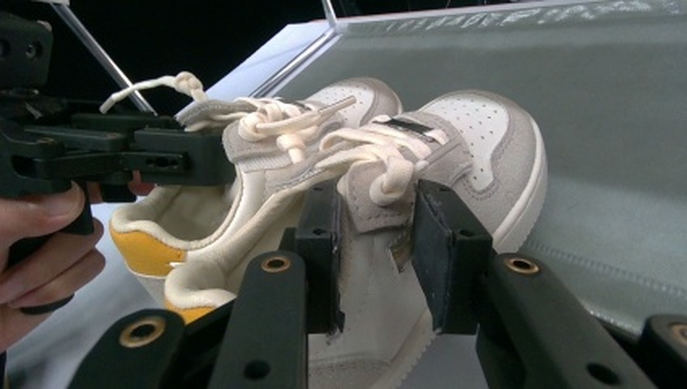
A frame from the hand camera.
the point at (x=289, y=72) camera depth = 42.7 centimetres
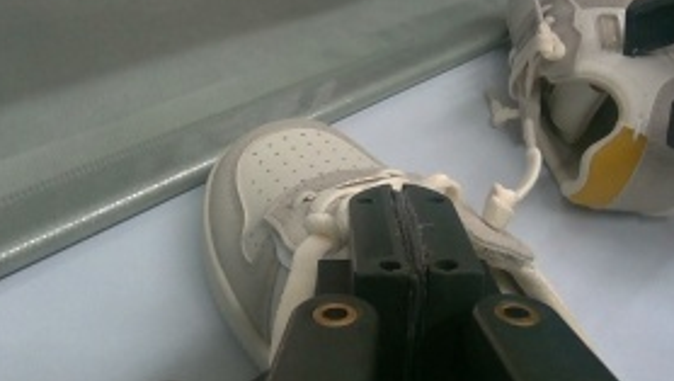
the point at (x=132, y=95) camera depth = 23.5 centimetres
